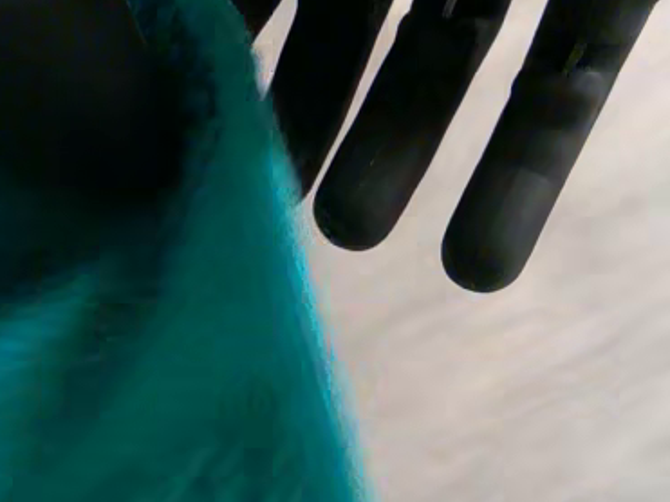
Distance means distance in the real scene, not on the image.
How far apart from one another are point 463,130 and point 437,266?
10.7cm

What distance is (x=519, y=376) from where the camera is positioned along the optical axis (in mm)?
587

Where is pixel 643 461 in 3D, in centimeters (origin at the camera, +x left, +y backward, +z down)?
(-25.5, -61.1, 17.6)

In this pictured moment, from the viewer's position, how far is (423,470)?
0.575 m

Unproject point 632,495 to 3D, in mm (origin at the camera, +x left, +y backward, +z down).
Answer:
(-247, -611, 205)

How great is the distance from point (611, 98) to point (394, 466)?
1.114ft

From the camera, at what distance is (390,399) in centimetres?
56.7

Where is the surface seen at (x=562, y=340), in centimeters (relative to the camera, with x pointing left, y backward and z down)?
(-18.2, -59.2, 7.3)

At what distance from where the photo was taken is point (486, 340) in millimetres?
580

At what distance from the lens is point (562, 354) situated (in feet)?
1.944

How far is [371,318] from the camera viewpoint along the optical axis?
56.1 centimetres

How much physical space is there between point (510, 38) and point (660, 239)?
0.204 metres

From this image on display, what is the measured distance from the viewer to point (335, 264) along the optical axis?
0.553 meters

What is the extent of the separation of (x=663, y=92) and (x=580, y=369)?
0.231 metres

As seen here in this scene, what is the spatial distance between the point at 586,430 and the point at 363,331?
0.205m

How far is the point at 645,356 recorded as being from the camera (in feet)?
1.989

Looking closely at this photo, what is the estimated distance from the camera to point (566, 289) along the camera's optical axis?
0.590 m
